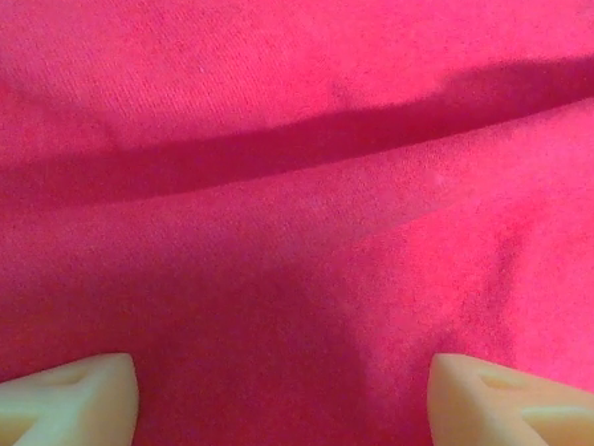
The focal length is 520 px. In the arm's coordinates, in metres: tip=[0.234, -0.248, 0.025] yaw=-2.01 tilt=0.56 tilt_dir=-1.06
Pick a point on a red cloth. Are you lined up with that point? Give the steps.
Red cloth: pixel (301, 193)
Going straight down, the gripper lands at: (275, 377)
Offset right in the picture ≈ 0.003 m
Offset up in the picture ≈ 0.033 m
Picture right, in the arm's axes = (cos(yaw), sin(yaw)) = (cos(-2.01), sin(-2.01)) = (-0.425, -0.905)
Picture up, in the arm's axes = (-sin(yaw), cos(yaw)) = (0.905, -0.425)
Move = offset right × picture right + offset up × picture up = 0.003 × (-0.425, -0.905) + 0.033 × (0.905, -0.425) = (0.029, -0.017) m
Goal = tip + move = (0.234, -0.248) + (0.029, -0.017) = (0.263, -0.265) m
Length of the move = √(0.029² + (-0.017)²) = 0.034 m
Lined up (within 0.02 m)? 0.034 ≥ 0.02, so no
